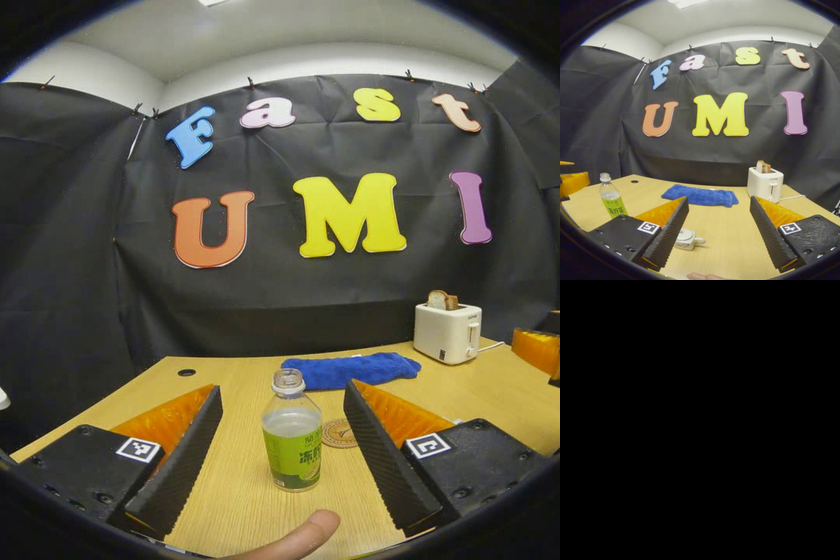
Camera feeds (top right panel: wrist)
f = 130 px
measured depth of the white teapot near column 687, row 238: 18.9 centimetres
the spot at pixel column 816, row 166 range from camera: 50.0 centimetres
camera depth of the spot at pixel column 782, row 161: 60.4 centimetres
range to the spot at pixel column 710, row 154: 74.5 centimetres
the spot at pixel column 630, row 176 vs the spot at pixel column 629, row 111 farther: the spot at pixel column 629, row 111
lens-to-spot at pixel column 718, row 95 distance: 77.2 centimetres
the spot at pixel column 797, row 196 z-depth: 42.2 centimetres
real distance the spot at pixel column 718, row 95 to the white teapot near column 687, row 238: 82.0 centimetres
